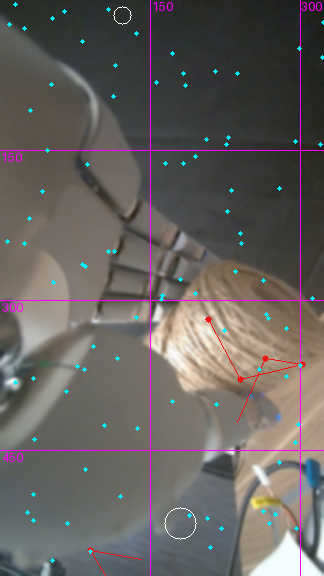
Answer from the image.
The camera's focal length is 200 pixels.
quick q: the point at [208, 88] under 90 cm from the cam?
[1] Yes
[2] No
1
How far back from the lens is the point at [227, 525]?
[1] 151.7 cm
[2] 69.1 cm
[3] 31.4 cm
1
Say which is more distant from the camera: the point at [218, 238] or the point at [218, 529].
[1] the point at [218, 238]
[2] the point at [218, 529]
2
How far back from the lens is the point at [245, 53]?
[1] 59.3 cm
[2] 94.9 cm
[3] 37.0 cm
3
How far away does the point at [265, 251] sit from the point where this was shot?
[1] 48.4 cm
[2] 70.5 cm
1
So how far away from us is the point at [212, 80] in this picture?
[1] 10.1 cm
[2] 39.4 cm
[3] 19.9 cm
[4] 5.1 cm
2
